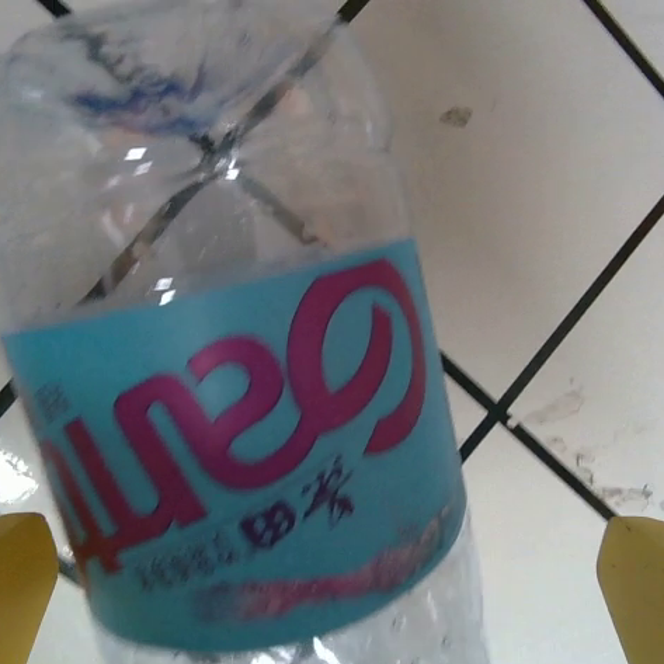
<question>teleop check: sideways distance from claw to the bottle? A rough figure will do. Reply in plain English.</question>
<answer>1 cm left, roughly.</answer>
